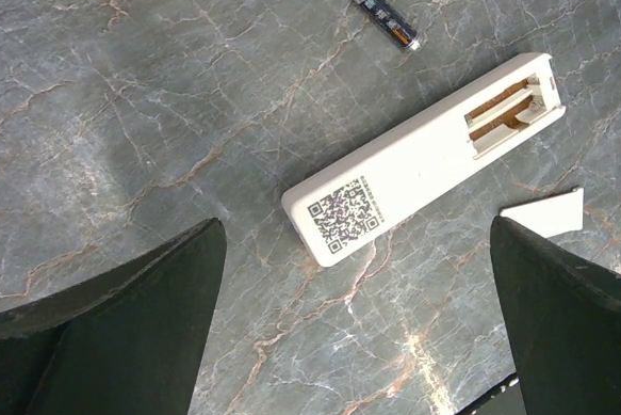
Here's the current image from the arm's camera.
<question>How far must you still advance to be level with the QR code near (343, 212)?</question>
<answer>3.3 centimeters.</answer>
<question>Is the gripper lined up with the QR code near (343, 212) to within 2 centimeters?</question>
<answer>No.</answer>
